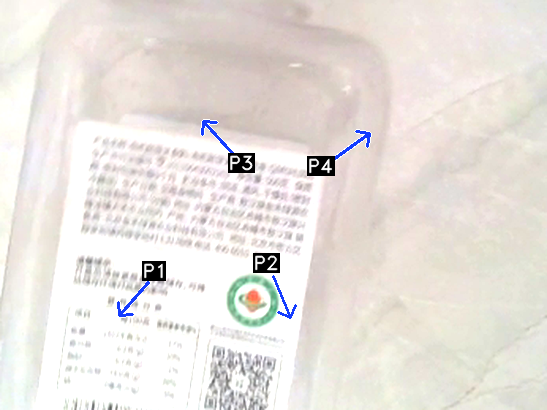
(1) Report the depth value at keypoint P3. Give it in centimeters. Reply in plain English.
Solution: That's 19.4 centimeters.
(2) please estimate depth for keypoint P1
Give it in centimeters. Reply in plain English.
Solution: Approximately 14.9 centimeters.
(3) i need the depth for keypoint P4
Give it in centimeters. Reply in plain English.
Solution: Maybe 19.8 centimeters.
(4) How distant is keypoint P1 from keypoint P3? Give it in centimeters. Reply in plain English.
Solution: Roughly 7.1 centimeters in a straight line.
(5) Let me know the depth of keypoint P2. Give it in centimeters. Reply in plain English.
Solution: Keypoint P2 sits about 15.0 centimeters away.
